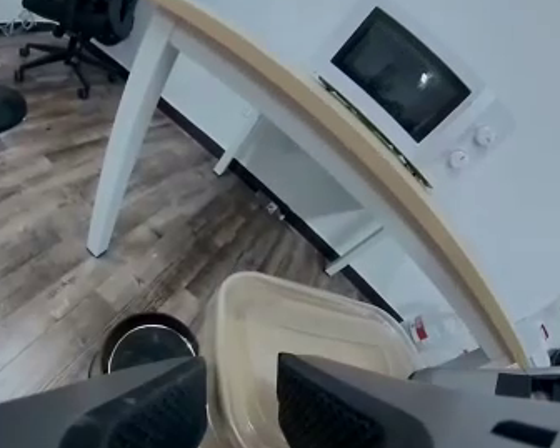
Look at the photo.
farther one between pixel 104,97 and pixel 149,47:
Pixel 104,97.
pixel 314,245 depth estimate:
172 cm.
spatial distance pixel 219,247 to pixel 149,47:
90 cm.
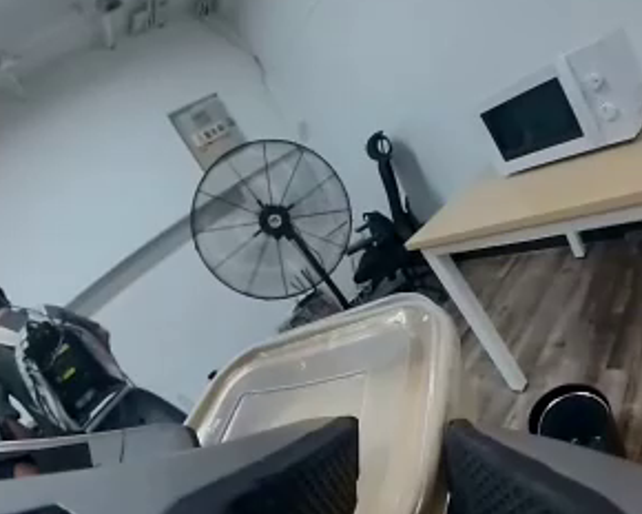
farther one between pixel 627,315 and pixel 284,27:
Pixel 284,27.
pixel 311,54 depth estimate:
241 cm.
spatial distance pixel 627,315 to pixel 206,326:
280 cm.
